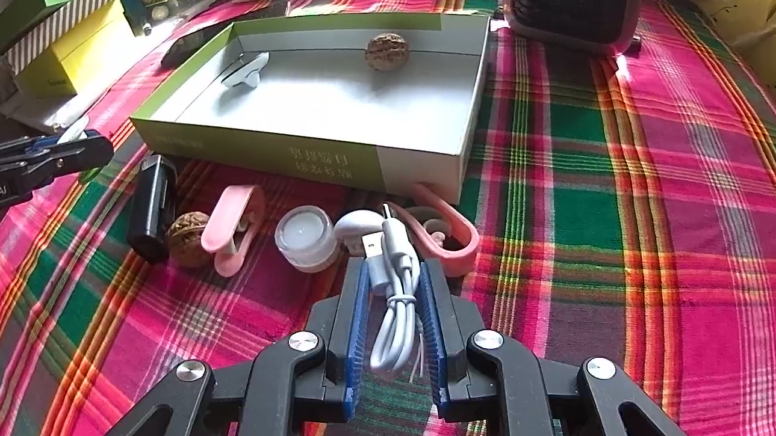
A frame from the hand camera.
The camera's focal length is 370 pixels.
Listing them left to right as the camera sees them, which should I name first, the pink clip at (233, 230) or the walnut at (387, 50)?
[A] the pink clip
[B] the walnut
[A] the pink clip
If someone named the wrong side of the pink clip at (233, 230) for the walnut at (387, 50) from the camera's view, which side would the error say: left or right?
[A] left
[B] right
[A] left
